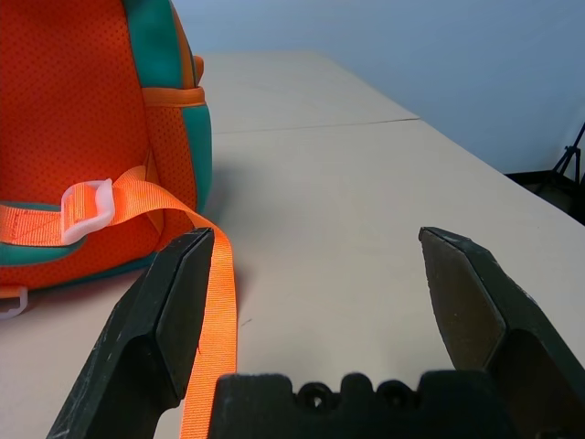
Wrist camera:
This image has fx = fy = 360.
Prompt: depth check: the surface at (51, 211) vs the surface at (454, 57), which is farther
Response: The surface at (454, 57)

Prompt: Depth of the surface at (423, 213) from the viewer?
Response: ~32.4 centimeters

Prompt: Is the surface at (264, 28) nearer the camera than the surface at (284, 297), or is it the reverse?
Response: The surface at (284, 297)

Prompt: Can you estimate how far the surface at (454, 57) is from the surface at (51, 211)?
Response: ~161.7 centimeters

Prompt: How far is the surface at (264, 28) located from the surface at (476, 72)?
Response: ~93.6 centimeters

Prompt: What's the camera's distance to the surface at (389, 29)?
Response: ~130.6 centimeters

